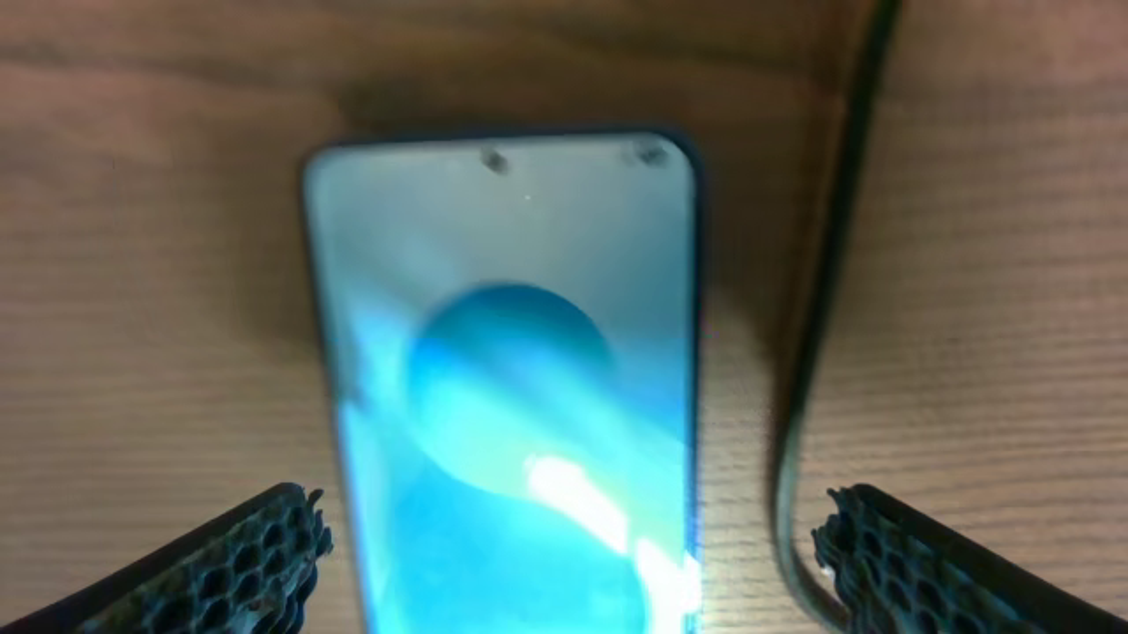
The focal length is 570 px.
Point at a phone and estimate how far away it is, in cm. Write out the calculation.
Position in the image: (503, 245)
Edges: (330, 382), (695, 382)
Size in the image = 695 - 330 = 365 px
Physical size ≈ 7.6 cm
Distance from the camera = focal length × physical size / size in the image = 570 × 7.6 / 365 = 11.9 cm
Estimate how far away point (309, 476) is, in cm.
13.0
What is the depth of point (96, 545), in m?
0.136
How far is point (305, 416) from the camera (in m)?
0.126
